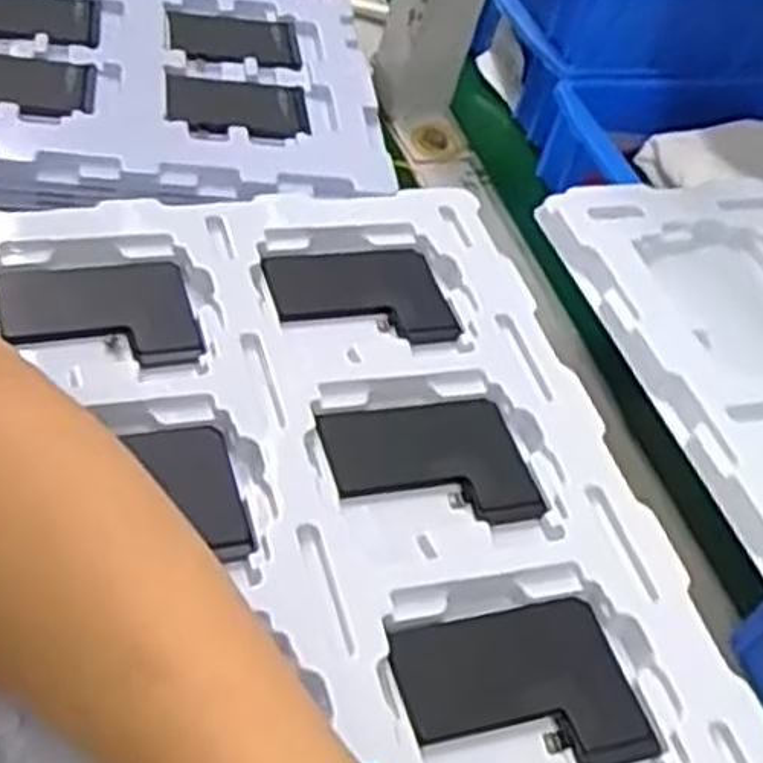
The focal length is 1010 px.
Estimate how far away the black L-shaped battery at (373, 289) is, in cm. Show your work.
Endpoints: (273, 302), (443, 294)
Actual size ~ 7.9 cm
Size in pixels = sqrt((443 - 273)**2 + (302 - 294)**2) = 170 px
Depth = focal length * actual size / size in pixels = 1010 * 7.9 / 170 = 46.9 cm
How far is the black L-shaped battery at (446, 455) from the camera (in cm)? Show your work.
Endpoints: (332, 477), (523, 458)
Actual size ~ 7.7 cm
Size in pixels = sqrt((523 - 332)**2 + (477 - 458)**2) = 192 px
Depth = focal length * actual size / size in pixels = 1010 * 7.7 / 192 = 40.5 cm
